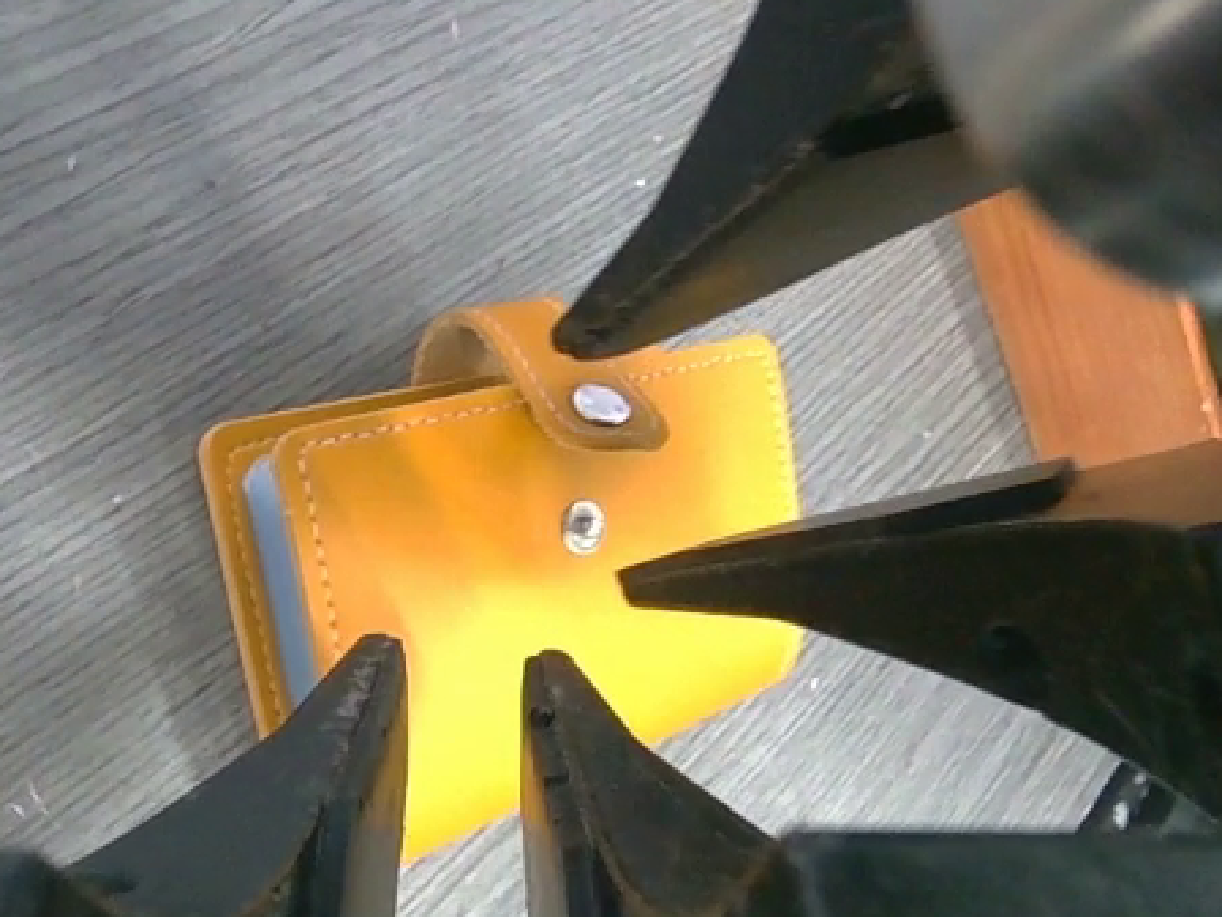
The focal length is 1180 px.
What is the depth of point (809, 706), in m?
0.271
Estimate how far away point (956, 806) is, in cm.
30.6
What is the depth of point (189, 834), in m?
0.084
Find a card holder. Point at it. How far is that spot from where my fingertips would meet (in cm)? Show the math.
Where the fingertips would meet: pixel (455, 668), depth ≈ 14.9 cm
Card holder: pixel (439, 507), depth ≈ 17.7 cm
Ahead = object depth - fingertip depth = 17.7 - 14.9 = 2.8 cm
Right of the fingertips ≈ -0.3 cm
Down from the fingertips ≈ -2.1 cm
Straight-line distance = sqrt(ahead^2 + right^2 + down^2) = sqrt(2.8^2 + (-0.3)^2 + (-2.1)^2) = 3.5 cm
